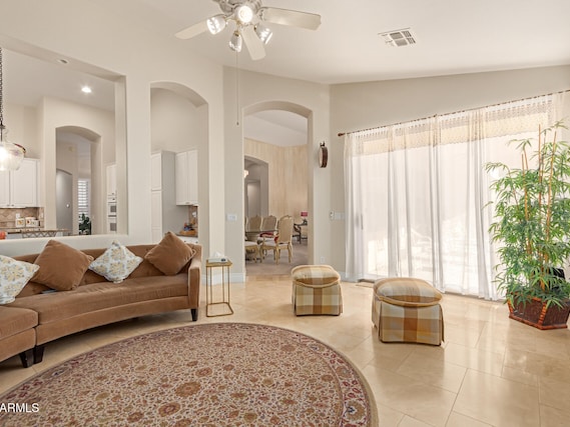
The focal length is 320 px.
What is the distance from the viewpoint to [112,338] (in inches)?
118

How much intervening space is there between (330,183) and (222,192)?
181 centimetres

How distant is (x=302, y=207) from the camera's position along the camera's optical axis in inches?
442

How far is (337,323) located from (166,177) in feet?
14.6

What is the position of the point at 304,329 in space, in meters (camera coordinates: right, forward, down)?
(0.19, 3.16, 1.16)

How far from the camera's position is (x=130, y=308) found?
308 cm

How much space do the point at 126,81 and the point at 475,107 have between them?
4.47 metres

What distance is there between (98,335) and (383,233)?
385 centimetres

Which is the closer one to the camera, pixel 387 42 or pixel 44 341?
pixel 44 341

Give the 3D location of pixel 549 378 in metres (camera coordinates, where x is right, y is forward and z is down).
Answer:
(1.86, 2.20, 1.16)

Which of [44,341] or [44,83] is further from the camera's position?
[44,83]

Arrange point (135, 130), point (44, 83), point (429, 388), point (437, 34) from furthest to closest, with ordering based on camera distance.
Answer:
1. point (44, 83)
2. point (135, 130)
3. point (437, 34)
4. point (429, 388)

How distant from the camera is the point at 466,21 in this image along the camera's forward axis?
10.2 feet

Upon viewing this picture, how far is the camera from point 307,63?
4.58 m

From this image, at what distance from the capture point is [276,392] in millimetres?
2059

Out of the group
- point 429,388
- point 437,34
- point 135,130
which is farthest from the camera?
point 135,130

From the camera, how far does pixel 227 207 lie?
5175 millimetres

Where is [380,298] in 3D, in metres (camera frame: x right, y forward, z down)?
(0.86, 2.85, 0.77)

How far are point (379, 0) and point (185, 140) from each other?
4.44 m

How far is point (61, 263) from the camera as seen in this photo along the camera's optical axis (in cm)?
303

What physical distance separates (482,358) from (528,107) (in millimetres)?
2959

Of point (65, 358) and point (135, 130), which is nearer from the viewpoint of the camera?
point (65, 358)

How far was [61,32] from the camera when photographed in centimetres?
342
